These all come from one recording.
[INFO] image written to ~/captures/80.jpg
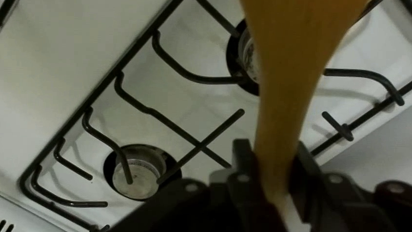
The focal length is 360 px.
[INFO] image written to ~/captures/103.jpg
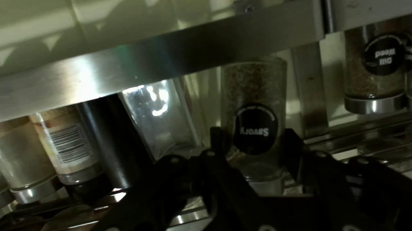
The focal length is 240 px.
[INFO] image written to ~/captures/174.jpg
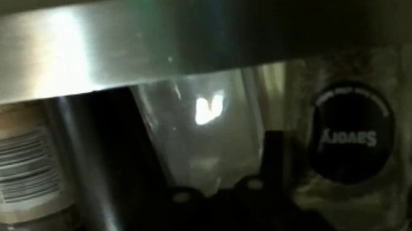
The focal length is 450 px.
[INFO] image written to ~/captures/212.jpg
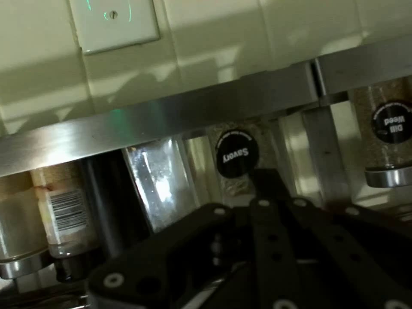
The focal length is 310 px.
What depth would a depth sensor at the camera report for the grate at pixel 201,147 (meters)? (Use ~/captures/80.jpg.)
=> 0.409 m
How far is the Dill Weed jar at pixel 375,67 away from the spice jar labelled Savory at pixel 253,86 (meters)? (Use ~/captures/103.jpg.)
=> 0.113 m
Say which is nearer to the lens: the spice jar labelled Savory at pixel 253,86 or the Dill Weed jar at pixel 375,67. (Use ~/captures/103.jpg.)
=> The spice jar labelled Savory
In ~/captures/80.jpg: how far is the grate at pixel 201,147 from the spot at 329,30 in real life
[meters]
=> 0.305 m
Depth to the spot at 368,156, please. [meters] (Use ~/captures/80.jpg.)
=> 0.426 m
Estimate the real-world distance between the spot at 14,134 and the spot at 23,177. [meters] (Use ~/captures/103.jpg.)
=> 0.037 m
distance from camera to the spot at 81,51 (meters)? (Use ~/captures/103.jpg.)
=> 0.209 m
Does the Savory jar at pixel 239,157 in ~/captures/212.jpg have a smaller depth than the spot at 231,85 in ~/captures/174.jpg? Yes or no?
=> No
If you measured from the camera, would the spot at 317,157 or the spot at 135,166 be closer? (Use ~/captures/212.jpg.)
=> The spot at 135,166
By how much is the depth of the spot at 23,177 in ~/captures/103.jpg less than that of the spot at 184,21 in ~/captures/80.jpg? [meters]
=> 0.137 m
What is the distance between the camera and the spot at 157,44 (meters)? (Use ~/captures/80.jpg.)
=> 0.322 m
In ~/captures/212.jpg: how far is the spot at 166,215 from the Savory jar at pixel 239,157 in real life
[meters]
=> 0.078 m
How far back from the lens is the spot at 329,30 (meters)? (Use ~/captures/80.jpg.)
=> 0.113 m
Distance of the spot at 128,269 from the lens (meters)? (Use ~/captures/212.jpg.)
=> 0.089 m
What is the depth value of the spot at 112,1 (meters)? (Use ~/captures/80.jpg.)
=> 0.320 m
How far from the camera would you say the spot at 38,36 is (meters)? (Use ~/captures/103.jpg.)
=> 0.203 m
